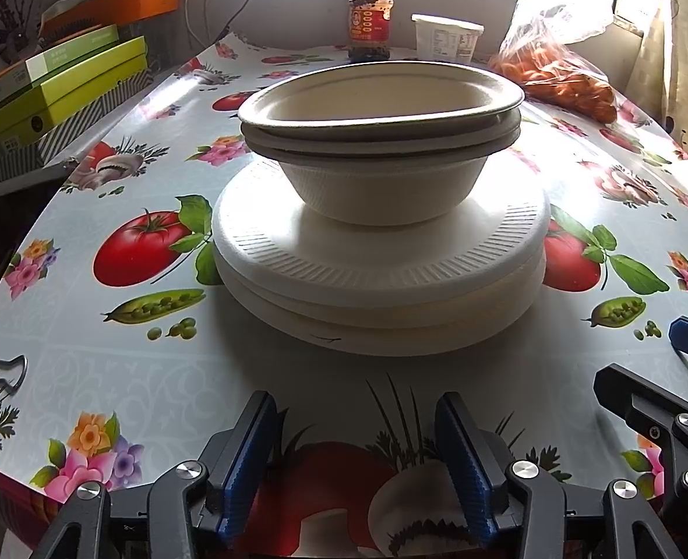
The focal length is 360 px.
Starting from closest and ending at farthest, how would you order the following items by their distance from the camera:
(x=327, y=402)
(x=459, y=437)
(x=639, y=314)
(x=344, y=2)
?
1. (x=459, y=437)
2. (x=327, y=402)
3. (x=639, y=314)
4. (x=344, y=2)

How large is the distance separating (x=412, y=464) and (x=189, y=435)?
0.271 ft

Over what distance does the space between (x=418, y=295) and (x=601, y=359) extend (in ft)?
0.33

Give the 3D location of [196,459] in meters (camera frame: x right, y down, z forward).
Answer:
(-0.054, 0.064, 0.110)

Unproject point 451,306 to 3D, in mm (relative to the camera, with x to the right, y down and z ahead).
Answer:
(39, 9, 126)

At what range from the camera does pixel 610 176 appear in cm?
26.8

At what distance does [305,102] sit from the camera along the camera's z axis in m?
0.19

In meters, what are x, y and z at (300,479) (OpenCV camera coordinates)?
(-0.015, 0.066, 0.105)

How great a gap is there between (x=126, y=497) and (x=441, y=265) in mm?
130

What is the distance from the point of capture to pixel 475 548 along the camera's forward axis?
8.2 cm

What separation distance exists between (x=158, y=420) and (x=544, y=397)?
6.12 inches

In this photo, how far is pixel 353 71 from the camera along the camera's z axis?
0.20 meters

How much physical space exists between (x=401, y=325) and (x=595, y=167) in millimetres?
302

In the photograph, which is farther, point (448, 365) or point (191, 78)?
point (191, 78)

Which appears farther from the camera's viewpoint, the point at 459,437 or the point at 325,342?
the point at 325,342

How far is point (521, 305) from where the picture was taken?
5.48 inches

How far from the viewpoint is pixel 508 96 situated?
12.9cm

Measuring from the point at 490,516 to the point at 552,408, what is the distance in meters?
0.08

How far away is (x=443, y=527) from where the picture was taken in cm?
8.9

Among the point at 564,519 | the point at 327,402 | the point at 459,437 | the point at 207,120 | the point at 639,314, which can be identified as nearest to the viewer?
the point at 564,519

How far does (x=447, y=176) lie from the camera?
132 mm

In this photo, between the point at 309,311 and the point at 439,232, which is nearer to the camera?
the point at 309,311

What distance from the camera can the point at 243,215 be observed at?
0.576ft
